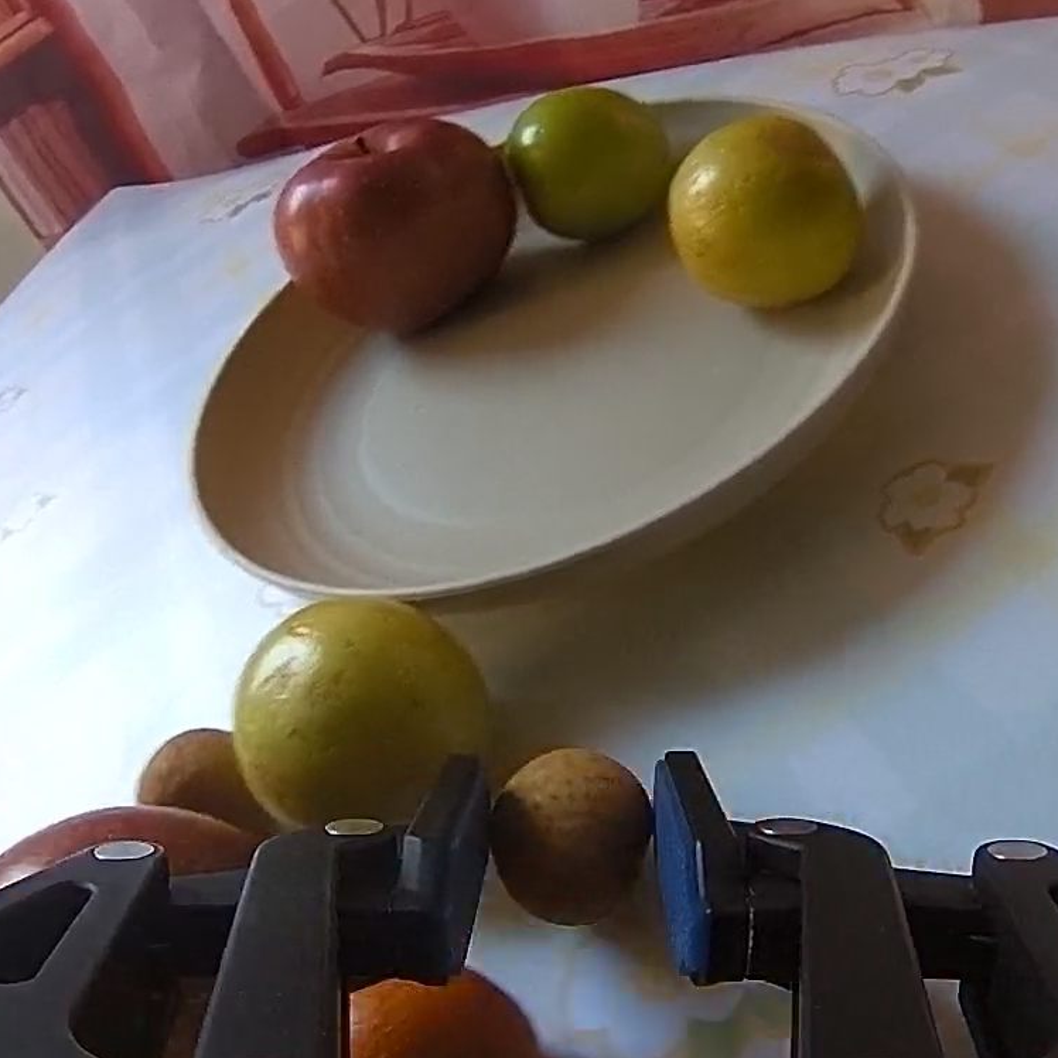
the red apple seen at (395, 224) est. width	69 millimetres
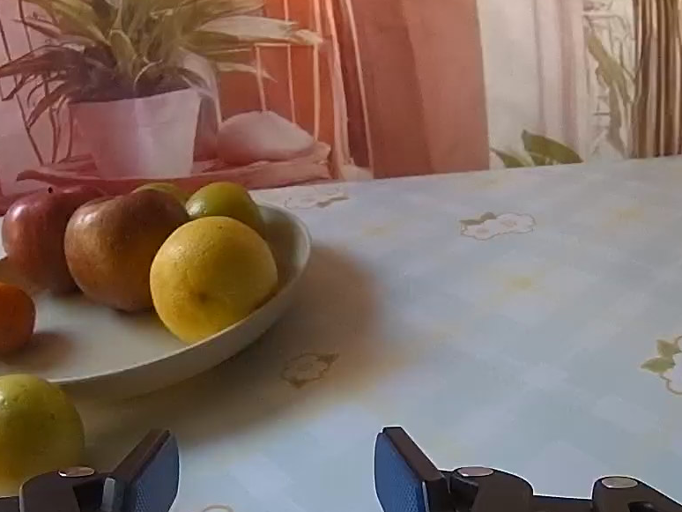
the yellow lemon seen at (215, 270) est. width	56 millimetres
